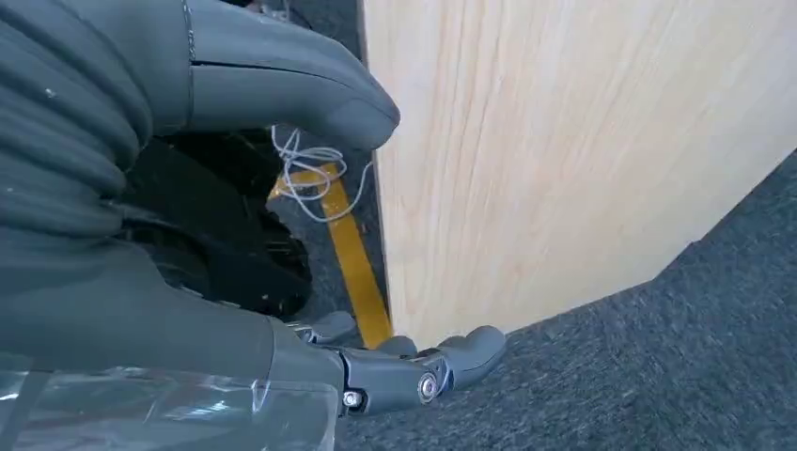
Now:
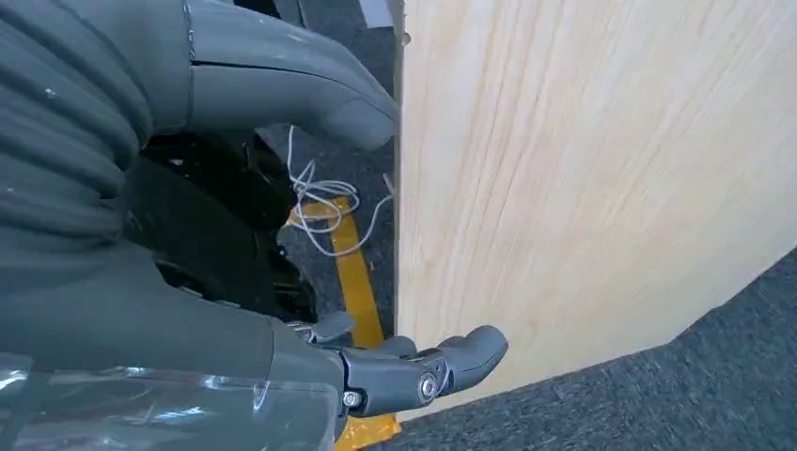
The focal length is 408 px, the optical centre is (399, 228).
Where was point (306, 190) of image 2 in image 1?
[293, 159]
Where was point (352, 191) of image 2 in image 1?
[339, 156]
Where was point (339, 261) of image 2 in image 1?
[331, 226]
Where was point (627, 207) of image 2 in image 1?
[597, 145]
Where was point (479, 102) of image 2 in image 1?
[442, 49]
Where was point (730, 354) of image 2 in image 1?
[710, 286]
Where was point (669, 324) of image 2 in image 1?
[651, 261]
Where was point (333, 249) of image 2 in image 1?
[324, 215]
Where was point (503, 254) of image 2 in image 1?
[481, 199]
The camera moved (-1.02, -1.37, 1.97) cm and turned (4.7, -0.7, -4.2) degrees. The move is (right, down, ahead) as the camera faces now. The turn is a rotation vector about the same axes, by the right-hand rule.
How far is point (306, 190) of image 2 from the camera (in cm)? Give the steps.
In image 1: (293, 159)
Lens distortion: small
Corrected for the turn = (293, 159) rotated by (-4.7, 0.7, 4.2) degrees = (303, 186)
Parallax in y = 186 - 190 = -4 px, too small to triangulate
Depth by eye: about 106.3 cm
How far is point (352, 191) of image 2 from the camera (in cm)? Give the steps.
In image 1: (339, 156)
Lens distortion: small
Corrected for the turn = (339, 156) rotated by (-4.7, 0.7, 4.2) degrees = (349, 186)
Parallax in y = 186 - 191 = -5 px, too small to triangulate
Depth by eye: about 106.9 cm
